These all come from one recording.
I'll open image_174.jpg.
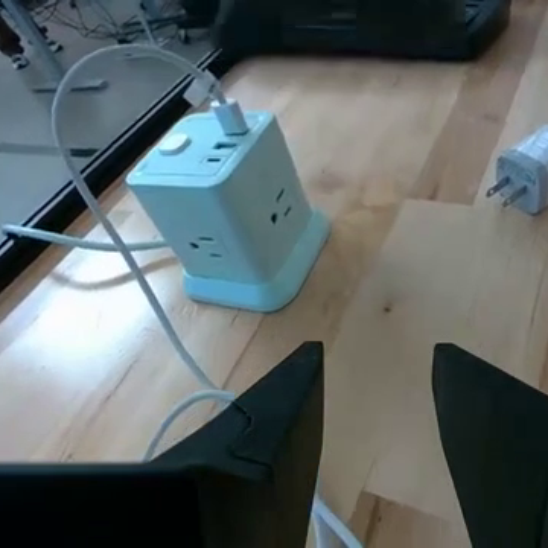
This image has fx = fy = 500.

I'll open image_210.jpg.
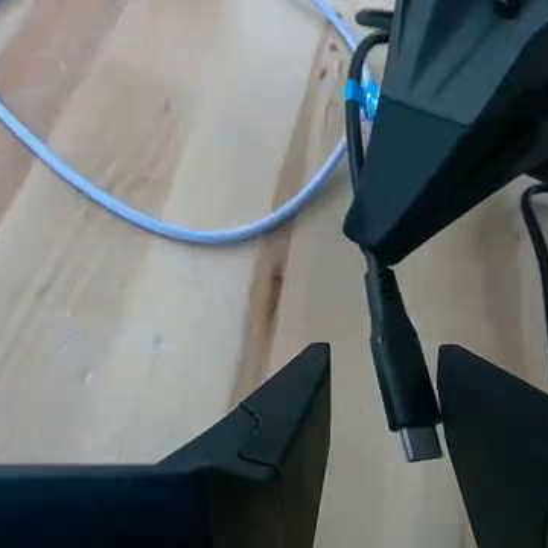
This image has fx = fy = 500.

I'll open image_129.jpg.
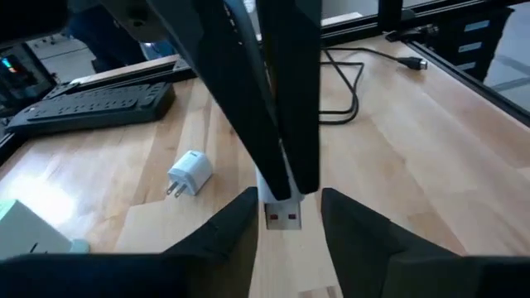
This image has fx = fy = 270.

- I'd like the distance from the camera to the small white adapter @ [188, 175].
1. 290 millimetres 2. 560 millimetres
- 1
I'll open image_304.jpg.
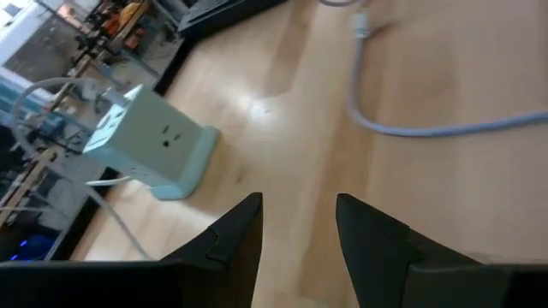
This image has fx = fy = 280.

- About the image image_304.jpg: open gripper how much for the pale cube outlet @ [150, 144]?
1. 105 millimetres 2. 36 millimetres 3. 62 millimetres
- 1
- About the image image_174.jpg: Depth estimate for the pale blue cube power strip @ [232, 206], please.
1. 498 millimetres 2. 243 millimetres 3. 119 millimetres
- 2
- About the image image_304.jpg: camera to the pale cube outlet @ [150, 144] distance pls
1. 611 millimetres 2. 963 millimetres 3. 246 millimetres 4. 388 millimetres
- 3
